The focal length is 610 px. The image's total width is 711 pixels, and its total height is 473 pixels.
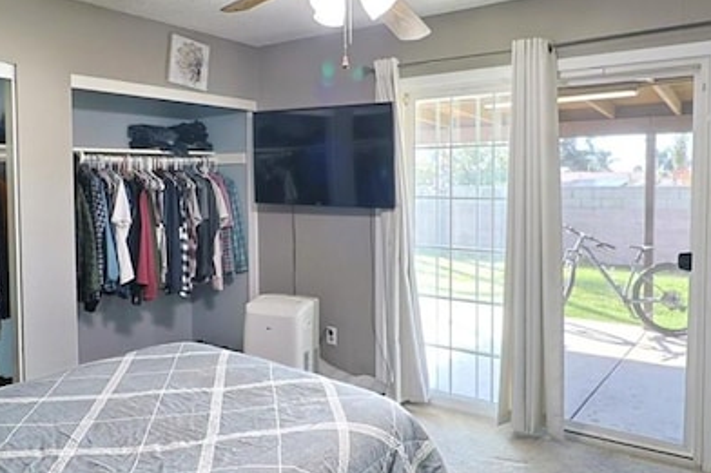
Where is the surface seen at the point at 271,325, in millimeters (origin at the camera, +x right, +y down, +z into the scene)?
(-554, 575, 3963)

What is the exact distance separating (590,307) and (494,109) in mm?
1302

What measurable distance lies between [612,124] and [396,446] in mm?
2180

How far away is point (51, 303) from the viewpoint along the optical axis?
10.1ft

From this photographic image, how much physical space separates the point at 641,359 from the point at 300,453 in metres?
2.60

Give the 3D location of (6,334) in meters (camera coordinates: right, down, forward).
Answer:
(-1.96, 0.55, 3.32)

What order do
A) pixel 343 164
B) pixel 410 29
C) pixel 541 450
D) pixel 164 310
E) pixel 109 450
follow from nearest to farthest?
1. pixel 109 450
2. pixel 410 29
3. pixel 541 450
4. pixel 343 164
5. pixel 164 310

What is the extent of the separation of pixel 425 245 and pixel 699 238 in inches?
58.3

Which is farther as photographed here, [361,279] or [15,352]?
[361,279]

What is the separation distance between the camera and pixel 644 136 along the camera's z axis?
10.7ft

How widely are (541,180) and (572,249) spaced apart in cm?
60

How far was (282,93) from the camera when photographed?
4.24 metres

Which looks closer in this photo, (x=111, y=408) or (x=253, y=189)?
(x=111, y=408)

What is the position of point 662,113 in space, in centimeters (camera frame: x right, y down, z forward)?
(154, -63, 322)

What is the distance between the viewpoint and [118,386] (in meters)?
2.31

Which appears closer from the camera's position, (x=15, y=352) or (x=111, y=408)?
(x=111, y=408)

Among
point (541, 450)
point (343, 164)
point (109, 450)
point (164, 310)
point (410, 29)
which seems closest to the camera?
point (109, 450)

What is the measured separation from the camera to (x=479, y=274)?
3734 millimetres

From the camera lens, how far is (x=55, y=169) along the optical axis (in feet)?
10.1

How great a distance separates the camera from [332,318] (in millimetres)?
4192

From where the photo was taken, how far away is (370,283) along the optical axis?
4.00 m

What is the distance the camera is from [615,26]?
10.2ft

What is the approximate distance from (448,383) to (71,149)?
2627 mm
